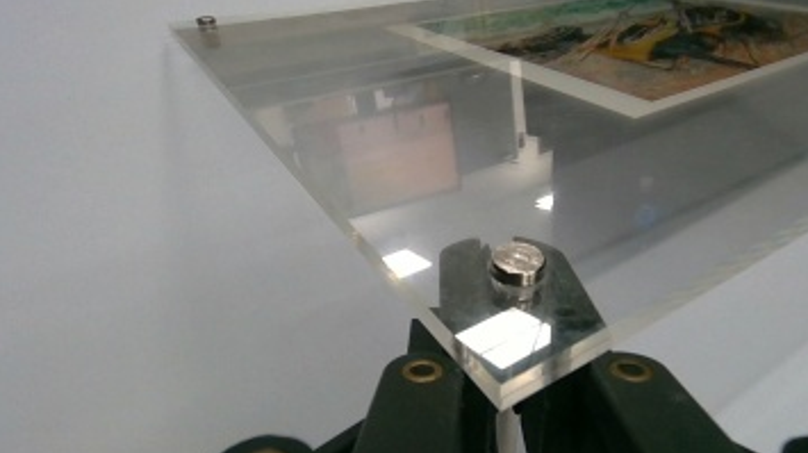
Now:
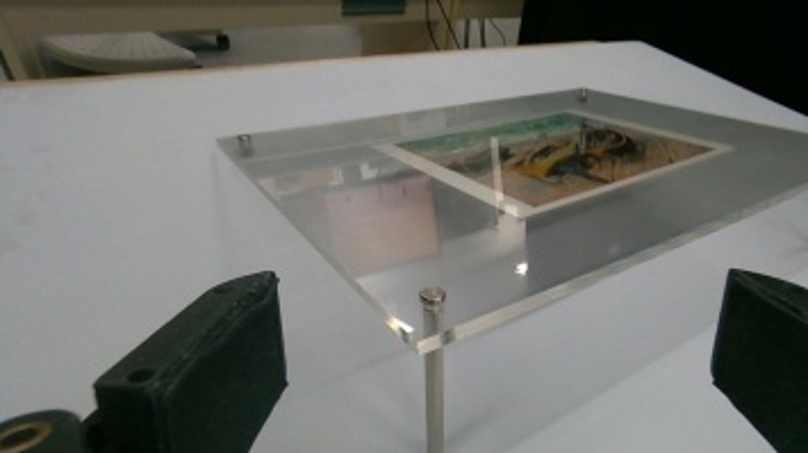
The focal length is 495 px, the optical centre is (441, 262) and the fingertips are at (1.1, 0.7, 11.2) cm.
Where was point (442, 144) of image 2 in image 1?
[484, 24]
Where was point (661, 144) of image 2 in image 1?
[801, 20]
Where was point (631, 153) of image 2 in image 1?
[764, 31]
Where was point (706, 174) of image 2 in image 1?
out of view
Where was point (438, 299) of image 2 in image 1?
[531, 272]
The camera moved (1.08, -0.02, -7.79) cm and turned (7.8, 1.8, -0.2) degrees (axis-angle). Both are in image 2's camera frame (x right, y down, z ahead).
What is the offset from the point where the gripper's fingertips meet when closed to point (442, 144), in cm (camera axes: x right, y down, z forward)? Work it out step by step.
Match in image 1: (484, 24)
Lens distortion: small
Corrected for the turn = (484, 24) rotated by (-7.8, -1.8, 0.2) degrees = (467, 103)
Shift in y = 103 - 144 = -41 px
Pixels from centre = 103 - 262 = -159 px
Depth = (focal length * move down - pixels from centre * move ahead) / shift = (495 * (-0.02) - (-159) * (-7.79)) / (-41) = (-9.9 - 1238.61) / (-41) = -1248.51 / (-41) = 30.5 cm
Right of the camera = (x - centre x) * depth / focal length = (442 - 441) * 30.5 / 495 = 0.1 cm
Down from the camera = (y - centre y) * depth / focal length = (144 - 262) * 30.5 / 495 = -7.3 cm
From the fingertips = (right, down, depth) - fingertips = (0.1, -7.3, 30.5) - (1.1, 0.7, 11.2) = (-1.0, -8.0, 19.3) cm
Between the fingers? no
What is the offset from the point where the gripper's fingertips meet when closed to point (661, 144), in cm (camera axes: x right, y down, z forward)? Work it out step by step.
Match in image 1: (801, 20)
Lens distortion: small
Corrected for the turn = (801, 20) rotated by (-7.8, -1.8, 0.2) degrees = (760, 104)
Shift in x = 760 - 661 = 99 px
Pixels from centre = 760 - 441 = 319 px
Depth = (focal length * move right - pixels from centre * move ahead) / shift = (495 * 1.08 - 319 * (-7.79)) / 99 = (534.6 - (-2485.01)) / 99 = 3019.61 / 99 = 30.5 cm
Right of the camera = (x - centre x) * depth / focal length = (661 - 441) * 30.5 / 495 = 13.6 cm
Down from the camera = (y - centre y) * depth / focal length = (144 - 262) * 30.5 / 495 = -7.3 cm
From the fingertips = (right, down, depth) - fingertips = (13.6, -7.3, 30.5) - (1.1, 0.7, 11.2) = (12.5, -8.0, 19.3) cm
Between the fingers? no
